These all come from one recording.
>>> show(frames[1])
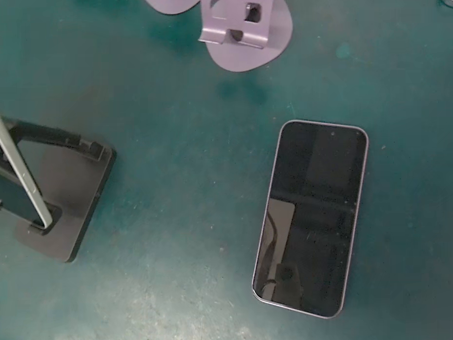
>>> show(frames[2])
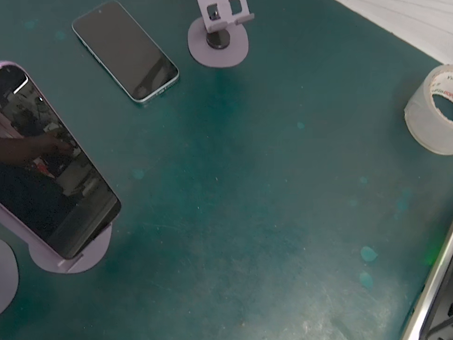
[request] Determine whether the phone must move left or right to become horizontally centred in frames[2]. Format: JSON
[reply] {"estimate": "right"}
